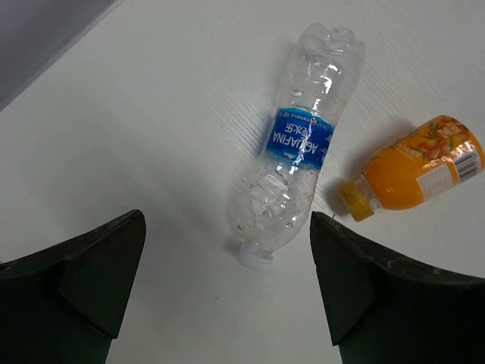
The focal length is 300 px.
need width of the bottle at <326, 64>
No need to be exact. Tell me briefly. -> Best guess: 5 cm.
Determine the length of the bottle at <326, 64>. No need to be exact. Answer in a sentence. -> I'd put the bottle at <326, 64> at 23 cm.
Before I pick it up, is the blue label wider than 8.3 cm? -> No
